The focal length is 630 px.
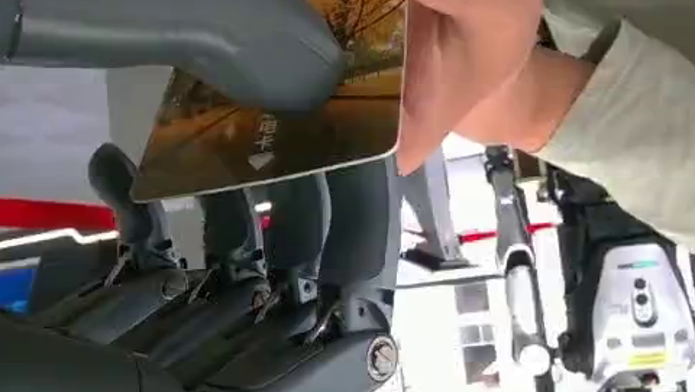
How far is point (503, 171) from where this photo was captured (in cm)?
195.5

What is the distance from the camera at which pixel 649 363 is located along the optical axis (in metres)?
1.676

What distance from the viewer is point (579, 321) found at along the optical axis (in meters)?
1.796

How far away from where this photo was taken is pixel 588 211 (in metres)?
1.807

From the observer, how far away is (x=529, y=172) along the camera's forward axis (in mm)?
2441

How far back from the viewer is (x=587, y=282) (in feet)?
5.850
